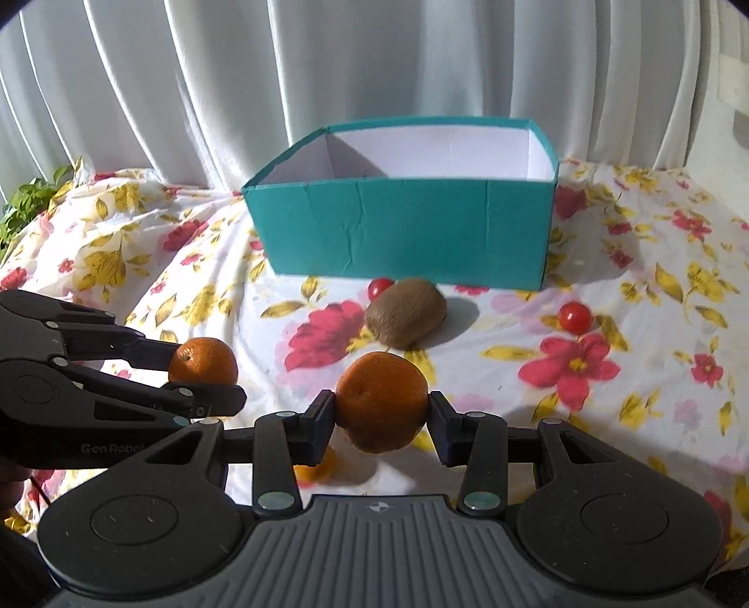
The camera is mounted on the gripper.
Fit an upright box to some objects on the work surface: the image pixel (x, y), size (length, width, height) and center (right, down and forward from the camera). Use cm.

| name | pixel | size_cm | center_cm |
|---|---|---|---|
| red cherry tomato | [575, 318] | [2.8, 1.9, 2.1] | [16.3, 1.3, 25.1] |
| brown kiwi | [410, 308] | [6.0, 4.0, 3.5] | [2.6, 1.3, 27.6] |

